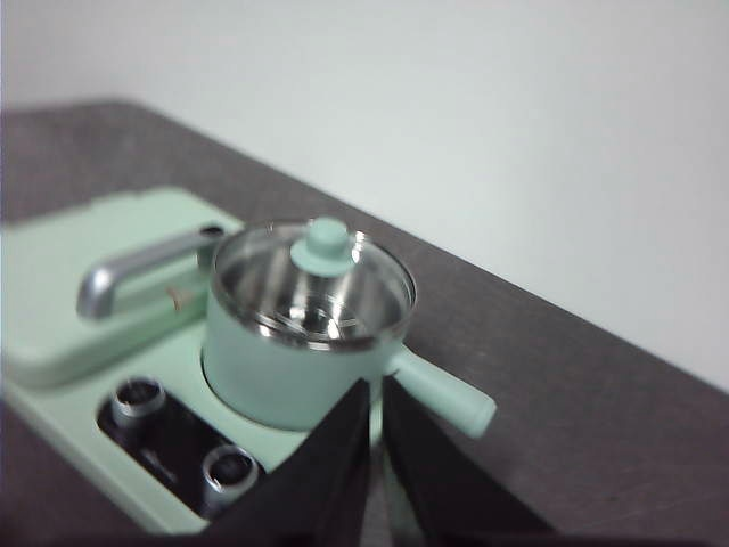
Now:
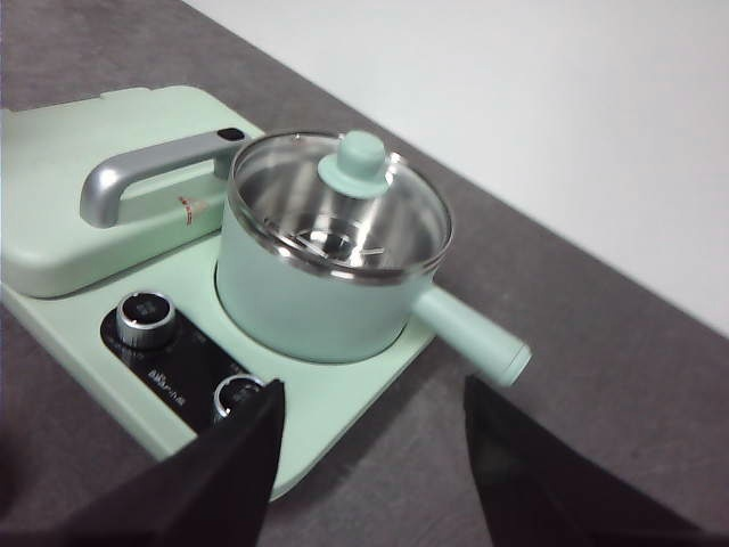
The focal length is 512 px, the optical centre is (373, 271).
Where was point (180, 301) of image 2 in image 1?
[170, 383]
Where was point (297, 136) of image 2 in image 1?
[271, 227]
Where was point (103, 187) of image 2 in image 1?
[98, 287]
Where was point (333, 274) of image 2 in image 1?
[310, 346]
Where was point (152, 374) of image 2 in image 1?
[145, 453]
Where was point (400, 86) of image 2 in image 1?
[366, 171]
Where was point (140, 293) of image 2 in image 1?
[132, 379]
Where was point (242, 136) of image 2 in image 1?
[221, 232]
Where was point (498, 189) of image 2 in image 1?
[465, 256]
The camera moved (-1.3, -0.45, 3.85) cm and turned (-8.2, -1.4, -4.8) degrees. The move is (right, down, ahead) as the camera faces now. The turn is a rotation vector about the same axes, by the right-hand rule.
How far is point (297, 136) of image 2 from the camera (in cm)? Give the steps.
Match in image 1: (271, 227)
Lens distortion: small
Corrected for the turn = (271, 227) rotated by (8.2, 1.4, 4.8) degrees = (289, 144)
Disparity in x = 289 − 297 = -8 px, too small to triangulate
Depth ≈ 38.8 cm
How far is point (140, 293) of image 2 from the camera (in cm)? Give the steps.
Match in image 1: (132, 379)
Lens distortion: small
Corrected for the turn = (132, 379) rotated by (8.2, 1.4, 4.8) degrees = (146, 284)
Disparity in y = 284 − 293 = -9 px, too small to triangulate
Depth ≈ 32.5 cm
